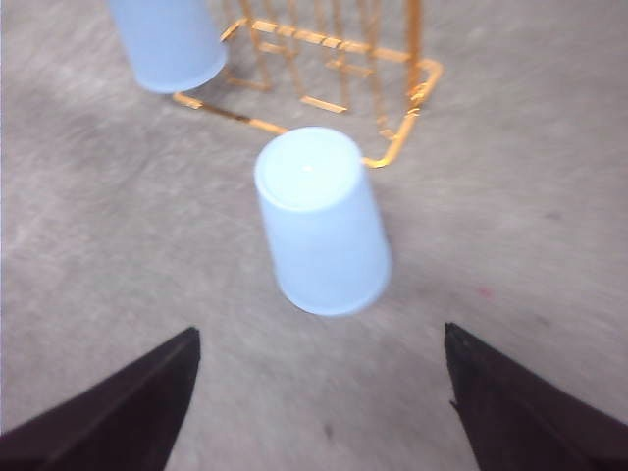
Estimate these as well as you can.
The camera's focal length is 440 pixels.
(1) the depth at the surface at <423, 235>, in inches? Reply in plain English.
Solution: It's about 12.6 inches away.
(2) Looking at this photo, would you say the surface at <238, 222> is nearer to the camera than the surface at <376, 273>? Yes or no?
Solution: No
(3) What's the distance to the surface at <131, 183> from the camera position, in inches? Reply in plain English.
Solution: Its depth is about 15.1 inches.
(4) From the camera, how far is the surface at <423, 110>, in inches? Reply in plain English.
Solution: The surface at <423, 110> sits about 14.9 inches away.
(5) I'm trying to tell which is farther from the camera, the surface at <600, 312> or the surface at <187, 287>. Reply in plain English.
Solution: The surface at <187, 287> is farther.
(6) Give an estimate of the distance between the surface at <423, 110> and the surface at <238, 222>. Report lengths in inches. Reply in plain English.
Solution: roughly 7.2 inches
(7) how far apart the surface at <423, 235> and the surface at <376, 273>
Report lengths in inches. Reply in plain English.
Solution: Close to 2.1 inches.
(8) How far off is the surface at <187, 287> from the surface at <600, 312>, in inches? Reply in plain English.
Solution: Around 10.8 inches.
